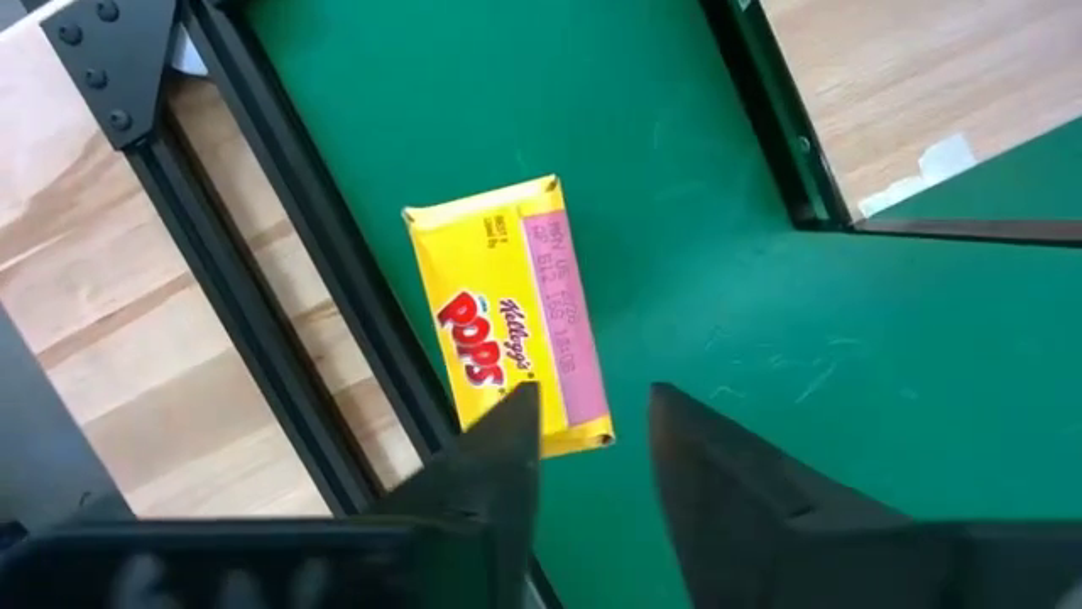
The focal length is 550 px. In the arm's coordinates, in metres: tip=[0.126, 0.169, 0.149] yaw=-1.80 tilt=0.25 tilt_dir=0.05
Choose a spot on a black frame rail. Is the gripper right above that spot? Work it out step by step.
Black frame rail: pixel (264, 329)
Going straight down, the gripper lands at: (591, 315)
Offset right in the image ≈ -0.156 m
Offset up in the image ≈ -0.006 m
Image right, in the arm's axes = (cos(yaw), sin(yaw)) = (cos(-1.80), sin(-1.80)) = (-0.227, -0.974)
Image up, in the arm's axes = (-sin(yaw), cos(yaw)) = (0.974, -0.227)
Move = offset right × image right + offset up × image up = -0.156 × (-0.227, -0.974) + (-0.006) × (0.974, -0.227) = (0.030, 0.153) m
New position = tip + move = (0.126, 0.169) + (0.030, 0.153) = (0.156, 0.322) m
Length of the move = √(0.030² + 0.153²) = 0.156 m
Lined up (within 0.02 m)? 0.156 ≥ 0.02, so no
